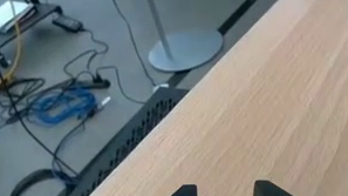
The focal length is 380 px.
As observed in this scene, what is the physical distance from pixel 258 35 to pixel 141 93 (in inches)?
63.69

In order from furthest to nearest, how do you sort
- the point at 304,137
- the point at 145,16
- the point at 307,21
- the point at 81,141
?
the point at 145,16, the point at 81,141, the point at 307,21, the point at 304,137

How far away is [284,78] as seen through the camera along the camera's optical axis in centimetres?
21.5

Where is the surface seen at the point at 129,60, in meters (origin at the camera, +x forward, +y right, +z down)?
(2.131, -0.240, -0.201)

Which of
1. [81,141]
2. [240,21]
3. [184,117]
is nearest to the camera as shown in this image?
[184,117]

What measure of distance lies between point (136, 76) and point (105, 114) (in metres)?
0.292

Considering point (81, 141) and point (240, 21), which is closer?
point (81, 141)

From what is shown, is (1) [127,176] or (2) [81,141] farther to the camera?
(2) [81,141]

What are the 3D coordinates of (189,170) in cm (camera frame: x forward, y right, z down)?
(18.1, 0.8, 3.5)

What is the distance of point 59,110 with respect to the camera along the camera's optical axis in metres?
1.930

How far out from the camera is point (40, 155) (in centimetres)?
169.3

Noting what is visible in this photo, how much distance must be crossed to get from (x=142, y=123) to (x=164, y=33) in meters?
1.529

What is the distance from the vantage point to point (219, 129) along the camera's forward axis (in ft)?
0.648

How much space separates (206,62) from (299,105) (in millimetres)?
1730

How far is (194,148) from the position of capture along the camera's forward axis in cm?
19.2

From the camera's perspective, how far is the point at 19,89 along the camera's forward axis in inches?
86.54

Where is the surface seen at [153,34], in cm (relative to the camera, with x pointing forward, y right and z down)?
(228.9, -11.2, -36.7)

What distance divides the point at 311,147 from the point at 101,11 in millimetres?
2692

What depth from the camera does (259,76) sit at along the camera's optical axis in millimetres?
223

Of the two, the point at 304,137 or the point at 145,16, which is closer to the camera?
the point at 304,137

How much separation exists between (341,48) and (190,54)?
5.856ft

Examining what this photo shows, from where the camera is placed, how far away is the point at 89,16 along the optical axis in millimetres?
2707

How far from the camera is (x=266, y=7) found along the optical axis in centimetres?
216.2
